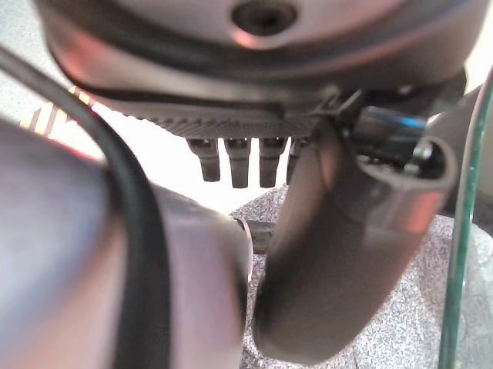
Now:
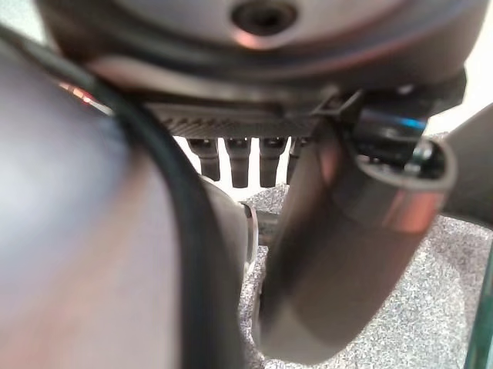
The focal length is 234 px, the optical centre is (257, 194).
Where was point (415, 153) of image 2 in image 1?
on the gripper
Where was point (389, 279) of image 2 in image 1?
on the gripper
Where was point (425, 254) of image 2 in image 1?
hidden
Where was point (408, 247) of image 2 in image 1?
on the gripper
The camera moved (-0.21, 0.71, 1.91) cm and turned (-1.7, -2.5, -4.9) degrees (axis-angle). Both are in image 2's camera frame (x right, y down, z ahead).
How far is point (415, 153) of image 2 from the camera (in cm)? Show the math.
In image 1: it moves with the camera, so can't triangulate
Depth by eye ≈ 5.9 cm
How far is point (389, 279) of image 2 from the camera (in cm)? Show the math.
In image 1: it moves with the camera, so can't triangulate
Depth by eye ≈ 6.9 cm
